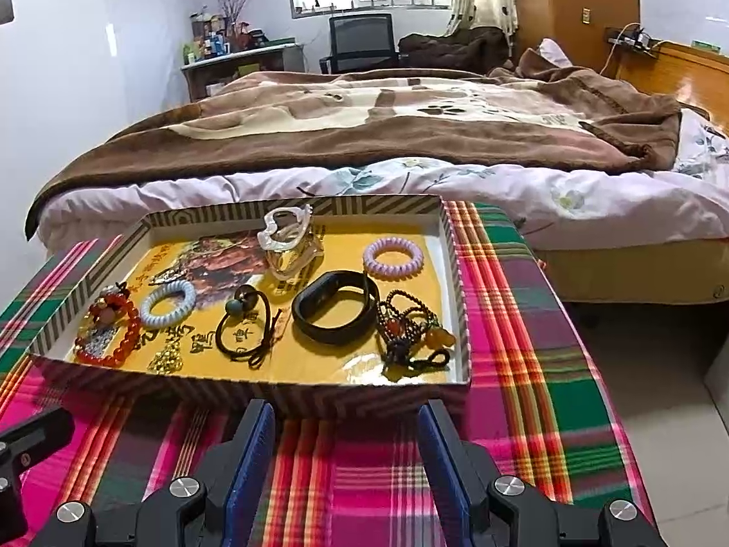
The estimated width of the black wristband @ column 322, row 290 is 58 millimeters.
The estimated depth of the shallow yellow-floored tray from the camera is 394 millimeters.
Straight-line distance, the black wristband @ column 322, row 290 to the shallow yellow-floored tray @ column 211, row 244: 172 millimeters.
